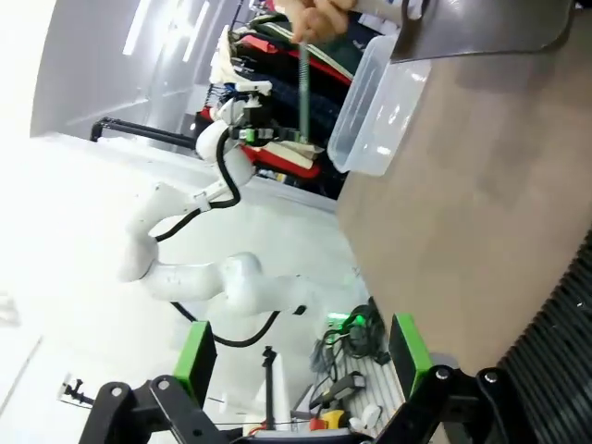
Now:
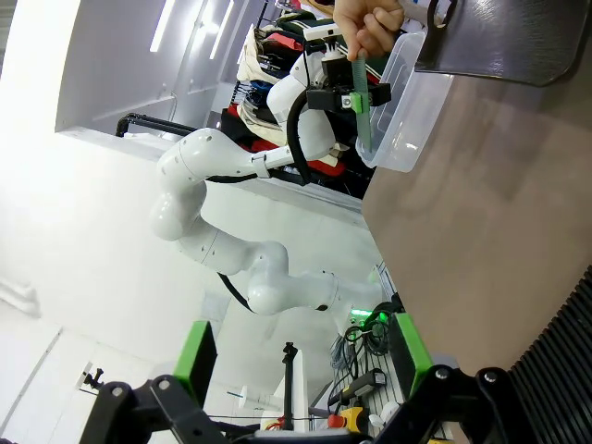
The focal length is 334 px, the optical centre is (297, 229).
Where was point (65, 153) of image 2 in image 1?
[39, 159]
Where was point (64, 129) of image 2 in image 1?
[38, 135]
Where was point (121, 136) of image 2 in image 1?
[95, 141]
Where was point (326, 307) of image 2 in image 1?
[304, 310]
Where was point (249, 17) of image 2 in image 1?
[223, 19]
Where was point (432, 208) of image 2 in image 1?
[407, 209]
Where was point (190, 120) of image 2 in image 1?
[164, 123]
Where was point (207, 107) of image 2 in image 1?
[181, 110]
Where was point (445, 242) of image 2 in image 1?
[421, 243]
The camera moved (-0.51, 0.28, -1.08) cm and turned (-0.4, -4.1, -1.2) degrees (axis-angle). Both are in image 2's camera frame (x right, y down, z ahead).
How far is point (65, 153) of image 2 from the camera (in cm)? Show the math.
Match in image 1: (39, 159)
Lens distortion: too large to triangulate
Depth by eye ≈ 174.3 cm
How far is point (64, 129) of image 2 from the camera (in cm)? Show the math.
Match in image 1: (38, 135)
Lens distortion: too large to triangulate
Depth by eye ≈ 177.1 cm
